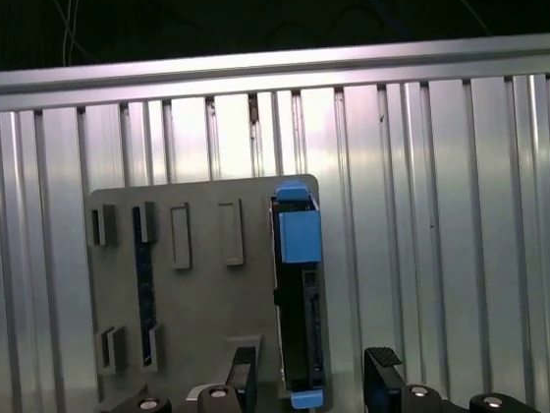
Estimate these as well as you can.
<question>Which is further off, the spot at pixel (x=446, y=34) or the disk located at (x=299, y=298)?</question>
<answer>The spot at pixel (x=446, y=34).</answer>
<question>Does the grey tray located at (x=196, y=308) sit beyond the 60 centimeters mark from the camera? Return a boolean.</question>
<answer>False</answer>
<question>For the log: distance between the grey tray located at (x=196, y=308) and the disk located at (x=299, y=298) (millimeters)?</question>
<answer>Approx. 176 millimeters.</answer>
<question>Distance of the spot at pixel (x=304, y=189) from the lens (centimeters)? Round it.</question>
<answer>Approx. 19 centimeters.</answer>
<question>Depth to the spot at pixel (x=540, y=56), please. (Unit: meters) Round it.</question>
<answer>Approx. 0.36 meters.</answer>
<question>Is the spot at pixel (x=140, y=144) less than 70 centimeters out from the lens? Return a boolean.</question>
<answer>True</answer>
